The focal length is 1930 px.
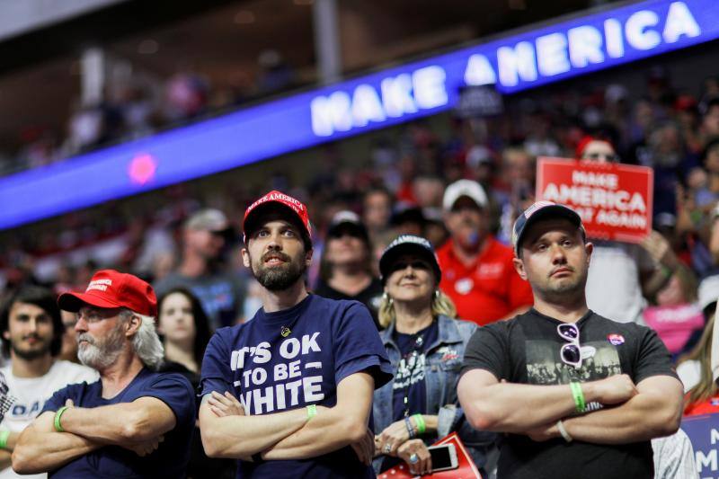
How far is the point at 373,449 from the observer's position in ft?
22.9

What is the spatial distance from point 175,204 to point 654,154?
45.2 feet

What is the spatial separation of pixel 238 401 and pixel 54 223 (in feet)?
84.1

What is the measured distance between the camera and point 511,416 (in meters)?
6.20

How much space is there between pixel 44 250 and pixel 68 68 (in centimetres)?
799

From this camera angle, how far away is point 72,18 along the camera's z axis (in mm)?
30781

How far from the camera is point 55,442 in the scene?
754 centimetres

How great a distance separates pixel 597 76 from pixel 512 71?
1094 mm

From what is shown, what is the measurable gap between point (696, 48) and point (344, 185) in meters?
6.74

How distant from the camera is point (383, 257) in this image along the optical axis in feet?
29.5

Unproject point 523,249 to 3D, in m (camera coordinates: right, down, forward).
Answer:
(0.60, 0.04, 7.02)

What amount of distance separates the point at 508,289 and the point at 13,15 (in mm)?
22711

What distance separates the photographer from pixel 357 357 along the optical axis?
6.85 metres

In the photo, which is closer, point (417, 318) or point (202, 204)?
point (417, 318)

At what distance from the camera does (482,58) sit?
21266 mm

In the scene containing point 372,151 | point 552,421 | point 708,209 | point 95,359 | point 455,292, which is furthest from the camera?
point 372,151

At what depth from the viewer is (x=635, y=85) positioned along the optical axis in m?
19.4

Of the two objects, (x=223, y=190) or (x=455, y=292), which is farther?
(x=223, y=190)

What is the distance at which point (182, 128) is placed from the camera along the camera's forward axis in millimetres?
27000

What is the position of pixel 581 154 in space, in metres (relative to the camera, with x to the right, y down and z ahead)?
(1.29, -0.49, 11.17)

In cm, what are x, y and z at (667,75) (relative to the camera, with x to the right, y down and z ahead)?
(297, -159, 1862)

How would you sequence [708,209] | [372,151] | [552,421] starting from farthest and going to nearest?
[372,151] > [708,209] > [552,421]

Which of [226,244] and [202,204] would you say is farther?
[202,204]
